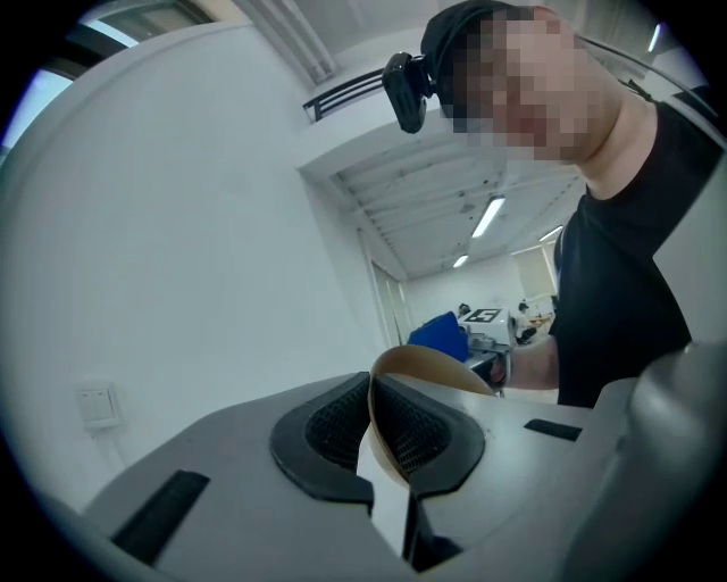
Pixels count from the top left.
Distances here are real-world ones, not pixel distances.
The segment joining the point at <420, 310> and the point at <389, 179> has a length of 4.26 m.
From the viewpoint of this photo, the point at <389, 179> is 1.55 m away.
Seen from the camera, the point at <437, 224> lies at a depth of 2.69 m.
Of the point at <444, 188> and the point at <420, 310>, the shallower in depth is the point at <444, 188>.
